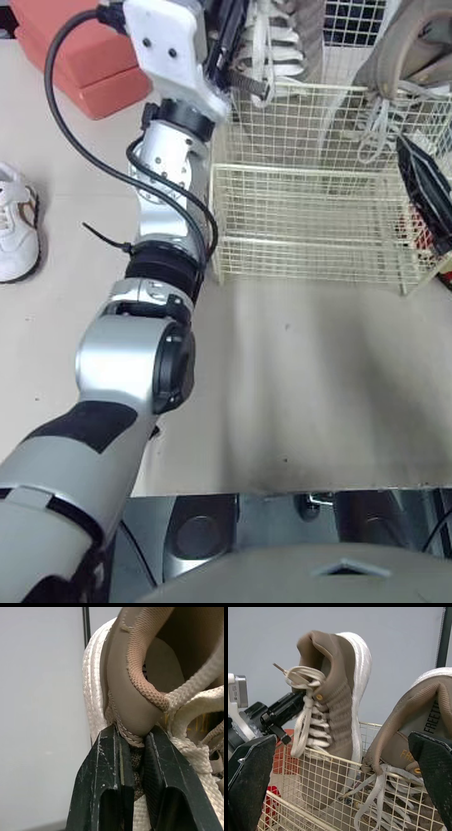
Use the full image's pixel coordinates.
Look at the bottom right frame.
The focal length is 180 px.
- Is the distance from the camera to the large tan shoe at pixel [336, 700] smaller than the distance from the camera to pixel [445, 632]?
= Yes
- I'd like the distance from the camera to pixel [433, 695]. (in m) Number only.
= 0.156
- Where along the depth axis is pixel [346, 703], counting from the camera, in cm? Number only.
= 21.8
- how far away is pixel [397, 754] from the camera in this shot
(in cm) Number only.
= 18.4
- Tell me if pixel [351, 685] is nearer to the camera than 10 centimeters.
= No
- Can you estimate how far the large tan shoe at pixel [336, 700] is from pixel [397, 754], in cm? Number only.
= 8.7
